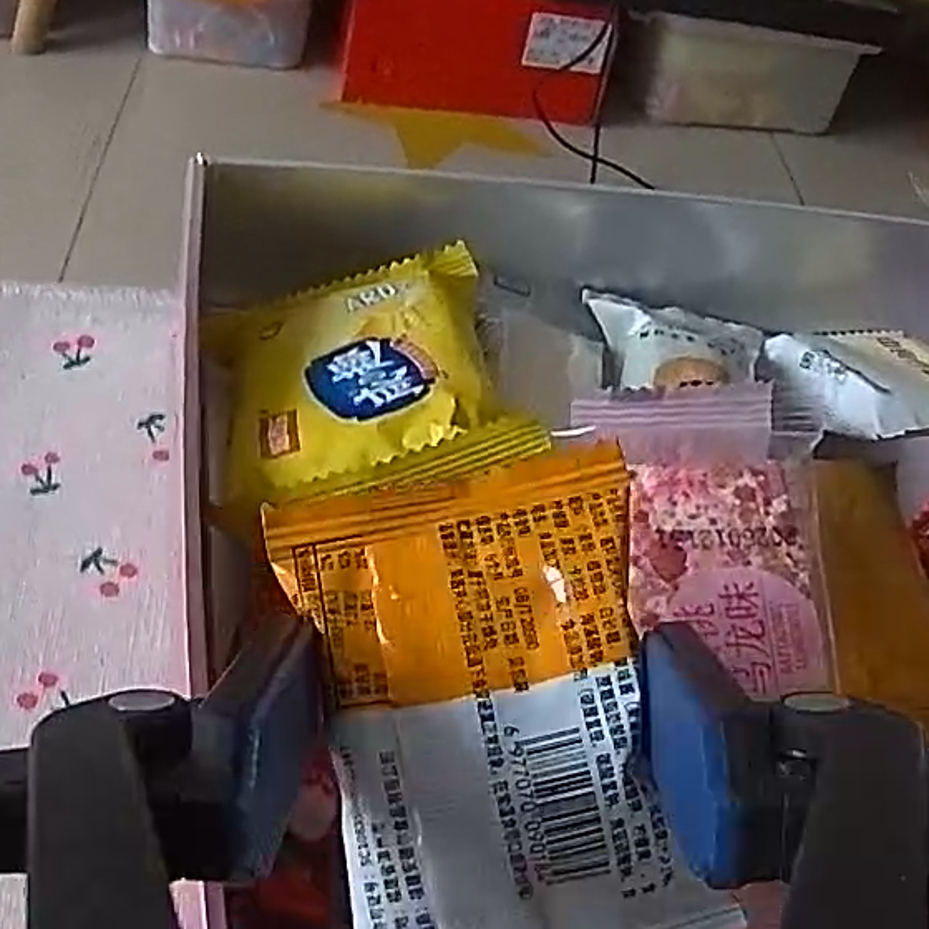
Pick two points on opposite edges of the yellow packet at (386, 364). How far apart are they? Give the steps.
Real span ≈ 5.1 cm
Edges: (230, 413), (474, 337)
Span in pixels = √((474 - 230)² + (413 - 337)²) = 256 px
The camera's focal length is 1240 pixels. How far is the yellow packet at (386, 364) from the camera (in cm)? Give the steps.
Depth = focal length · real span / span in pixels = 1240 · 5.1 / 256 = 24.7 cm
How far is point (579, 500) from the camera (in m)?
0.145
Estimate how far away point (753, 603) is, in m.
0.196
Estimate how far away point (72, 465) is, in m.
0.263
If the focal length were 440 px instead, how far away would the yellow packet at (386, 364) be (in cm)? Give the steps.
Depth = focal length · real span / span in pixels = 440 · 5.1 / 256 = 8.8 cm
